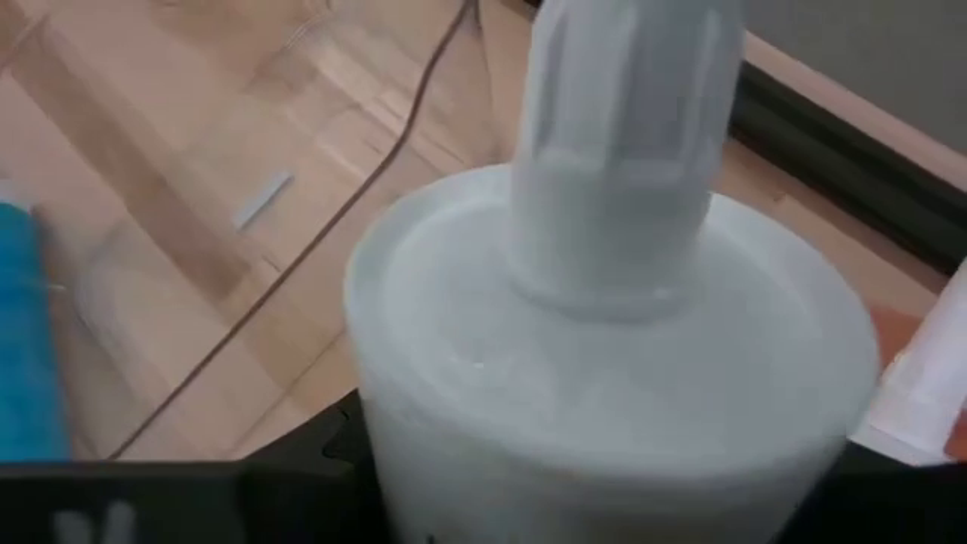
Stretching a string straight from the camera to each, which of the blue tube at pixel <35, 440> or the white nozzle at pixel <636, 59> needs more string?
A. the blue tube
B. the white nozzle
A.
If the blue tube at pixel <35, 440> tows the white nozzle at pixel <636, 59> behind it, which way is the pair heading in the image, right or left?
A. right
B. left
B.
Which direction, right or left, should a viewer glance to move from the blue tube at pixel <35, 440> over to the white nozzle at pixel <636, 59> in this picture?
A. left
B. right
B.
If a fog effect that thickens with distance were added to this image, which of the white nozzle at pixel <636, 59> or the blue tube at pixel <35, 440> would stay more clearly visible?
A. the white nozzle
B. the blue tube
A.
